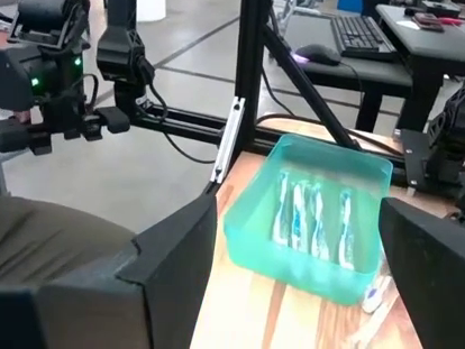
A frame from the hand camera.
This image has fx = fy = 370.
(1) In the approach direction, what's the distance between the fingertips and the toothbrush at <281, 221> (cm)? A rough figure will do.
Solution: It's 36 cm.
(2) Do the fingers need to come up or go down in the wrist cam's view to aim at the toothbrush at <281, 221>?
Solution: Needs to go down.
